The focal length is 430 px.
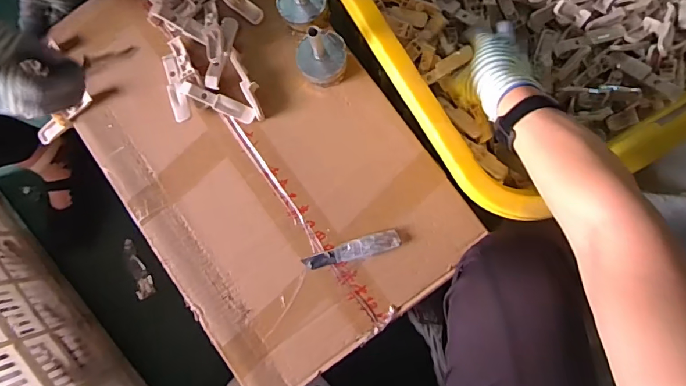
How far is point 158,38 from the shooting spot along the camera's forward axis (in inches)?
22.62

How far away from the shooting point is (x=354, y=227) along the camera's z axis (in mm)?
552

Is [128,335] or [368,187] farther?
[128,335]

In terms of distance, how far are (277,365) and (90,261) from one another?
585mm

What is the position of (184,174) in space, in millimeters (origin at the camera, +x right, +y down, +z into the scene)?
(-211, -25, 571)

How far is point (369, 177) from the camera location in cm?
55.4

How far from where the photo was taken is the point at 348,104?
22.29 inches

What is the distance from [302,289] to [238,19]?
366mm

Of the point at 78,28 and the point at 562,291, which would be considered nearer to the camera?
the point at 562,291

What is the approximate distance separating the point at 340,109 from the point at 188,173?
22.0cm

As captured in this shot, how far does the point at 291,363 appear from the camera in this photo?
0.542 m

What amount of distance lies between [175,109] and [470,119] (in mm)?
394

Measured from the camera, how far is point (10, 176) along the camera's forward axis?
95.4 cm

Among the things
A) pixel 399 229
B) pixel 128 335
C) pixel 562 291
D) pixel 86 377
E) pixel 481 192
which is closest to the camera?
pixel 562 291

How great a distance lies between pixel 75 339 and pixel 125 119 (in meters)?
0.508

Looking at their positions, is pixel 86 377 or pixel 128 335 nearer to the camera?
pixel 86 377

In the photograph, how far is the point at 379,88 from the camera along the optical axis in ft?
1.847

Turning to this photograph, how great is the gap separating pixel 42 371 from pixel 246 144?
1.717ft

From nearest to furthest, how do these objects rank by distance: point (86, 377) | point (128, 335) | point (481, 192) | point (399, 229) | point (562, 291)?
point (562, 291) → point (481, 192) → point (399, 229) → point (86, 377) → point (128, 335)

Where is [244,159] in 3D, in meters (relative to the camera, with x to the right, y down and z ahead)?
(-0.130, -0.044, 0.565)

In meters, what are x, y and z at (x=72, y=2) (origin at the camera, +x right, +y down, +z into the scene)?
(-0.386, -0.271, 0.601)

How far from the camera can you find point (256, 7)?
569 mm

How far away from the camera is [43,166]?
2.691ft
